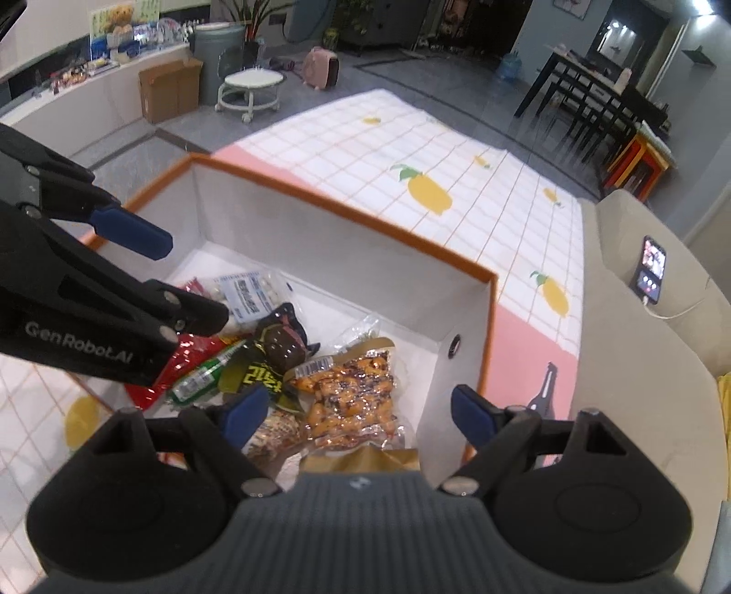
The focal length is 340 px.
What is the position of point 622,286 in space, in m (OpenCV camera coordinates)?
(0.507, -0.041, 0.523)

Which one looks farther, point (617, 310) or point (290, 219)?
point (617, 310)

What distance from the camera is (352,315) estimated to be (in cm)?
33.4

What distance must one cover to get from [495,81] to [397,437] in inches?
159.97

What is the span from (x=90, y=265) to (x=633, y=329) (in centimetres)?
67.0

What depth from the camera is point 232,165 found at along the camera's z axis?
25.8 cm

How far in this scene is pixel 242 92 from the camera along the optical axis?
1364 millimetres

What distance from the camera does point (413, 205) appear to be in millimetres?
471

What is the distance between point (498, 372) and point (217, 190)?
1.096 ft

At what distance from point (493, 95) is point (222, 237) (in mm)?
3206

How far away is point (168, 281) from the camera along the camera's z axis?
31.1cm

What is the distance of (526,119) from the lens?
2.363 metres

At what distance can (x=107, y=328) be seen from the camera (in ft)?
0.227

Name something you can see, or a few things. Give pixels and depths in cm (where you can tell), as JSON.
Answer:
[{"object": "green tube", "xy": [201, 377], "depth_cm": 24.5}, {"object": "red pack", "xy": [165, 379]}, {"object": "brown ball", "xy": [279, 347], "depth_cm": 26.0}, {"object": "white stool", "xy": [249, 89], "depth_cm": 114.0}, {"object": "phone", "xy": [651, 270], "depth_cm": 52.5}]

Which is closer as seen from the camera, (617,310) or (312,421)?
(312,421)

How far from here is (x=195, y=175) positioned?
27.7 centimetres

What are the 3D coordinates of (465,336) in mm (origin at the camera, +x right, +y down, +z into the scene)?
(83, 23, 266)

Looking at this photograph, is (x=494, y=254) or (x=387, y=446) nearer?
(x=387, y=446)
